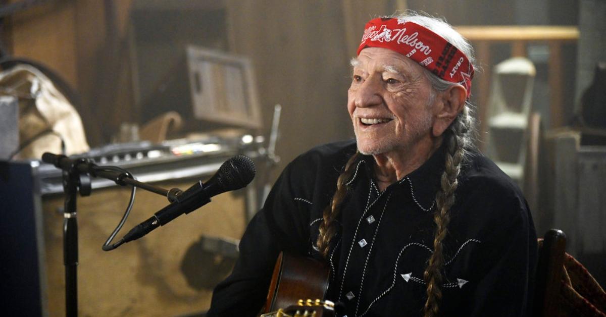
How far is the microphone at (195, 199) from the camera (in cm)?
492.6
